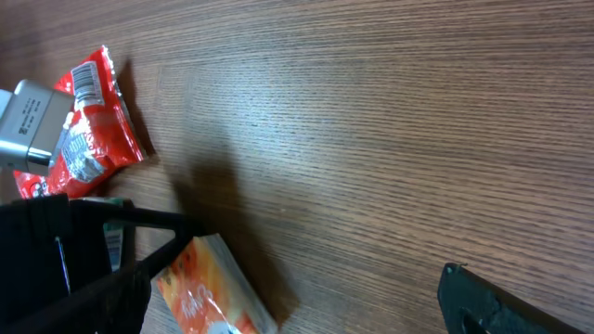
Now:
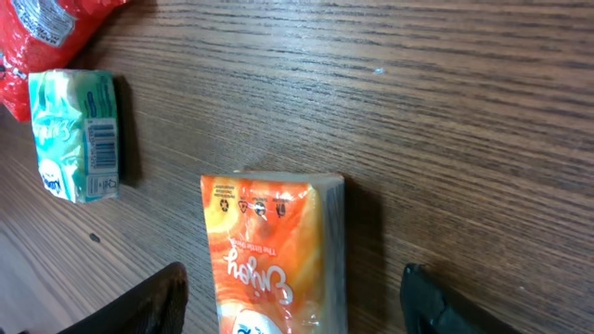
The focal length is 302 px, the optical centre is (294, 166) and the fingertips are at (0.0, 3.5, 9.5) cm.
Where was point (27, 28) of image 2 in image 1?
[71, 173]
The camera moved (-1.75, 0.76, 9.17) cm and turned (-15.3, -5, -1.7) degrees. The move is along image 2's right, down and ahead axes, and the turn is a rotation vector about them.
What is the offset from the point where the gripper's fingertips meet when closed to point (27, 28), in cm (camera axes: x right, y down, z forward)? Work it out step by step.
Same point in image 1: (71, 173)
Lens distortion: small
Without the rotation = (71, 173) rotated by (15.3, 5, 1.7) degrees = (104, 87)
Disparity in x = 104 - 27 = 77 px
Pixels from centre = 104 - 294 = -190 px
Depth = (focal length * move right - pixels from centre * move ahead) / disparity = (302 * (-1.75) - (-190) * 9.17) / 77 = (-528.5 - (-1742.3)) / 77 = 1213.8 / 77 = 15.8 cm
Right of the camera ≈ -14.1 cm
Down from the camera ≈ -7.3 cm
From the fingertips = (right, down, depth) - fingertips = (-14.1, -7.3, 15.8) - (0.0, 3.5, 9.5) = (-14.1, -10.8, 6.3) cm
Between the fingers? no
